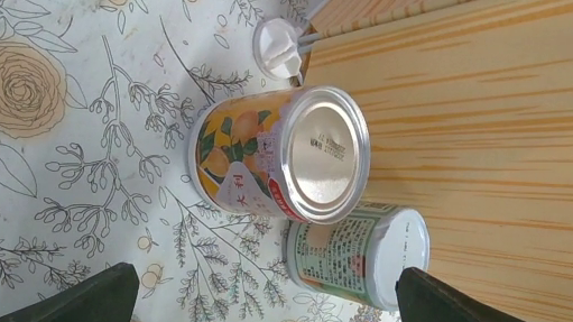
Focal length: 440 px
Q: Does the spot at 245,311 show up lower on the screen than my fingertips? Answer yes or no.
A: yes
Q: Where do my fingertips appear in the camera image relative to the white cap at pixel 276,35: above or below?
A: below
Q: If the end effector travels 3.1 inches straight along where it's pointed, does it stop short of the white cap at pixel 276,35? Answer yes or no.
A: yes
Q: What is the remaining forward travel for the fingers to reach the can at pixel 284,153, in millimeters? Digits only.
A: 60
